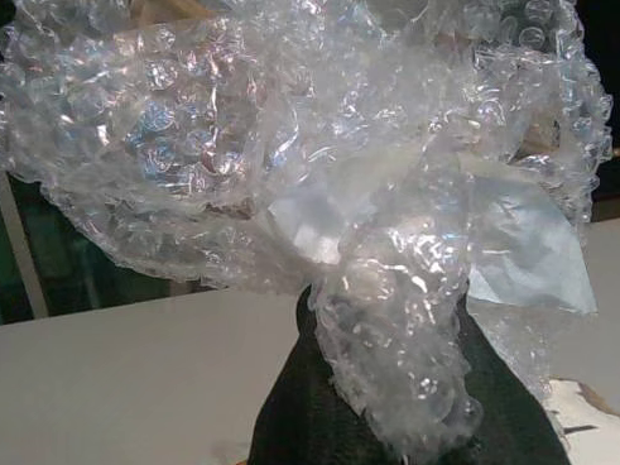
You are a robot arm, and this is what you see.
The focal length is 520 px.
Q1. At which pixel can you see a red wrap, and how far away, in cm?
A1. Not in the image

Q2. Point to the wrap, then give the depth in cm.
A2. 301,139, 9.6 centimeters

